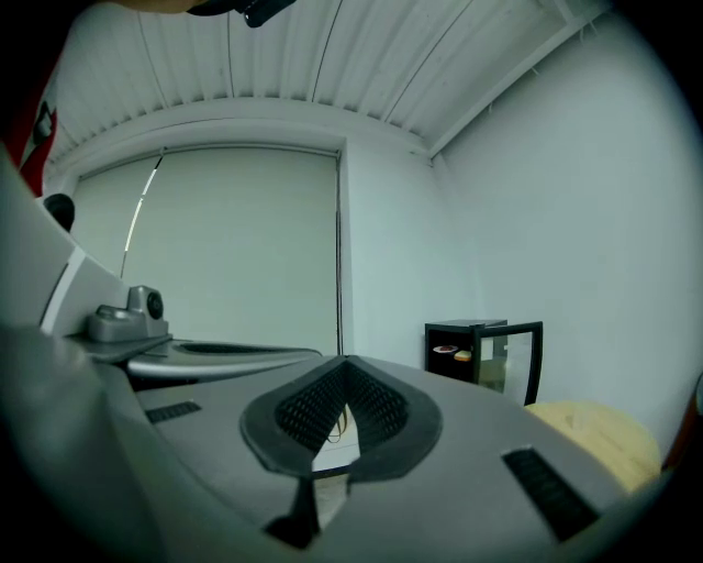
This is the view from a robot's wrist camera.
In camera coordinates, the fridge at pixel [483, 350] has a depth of 60.3 centimeters.
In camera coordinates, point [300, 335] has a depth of 110.0 centimeters.
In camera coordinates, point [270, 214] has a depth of 116.0 centimeters.
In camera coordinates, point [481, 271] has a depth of 112.5 centimeters.
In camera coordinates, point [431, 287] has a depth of 120.1 centimeters.
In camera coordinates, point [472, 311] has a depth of 118.2 centimeters.
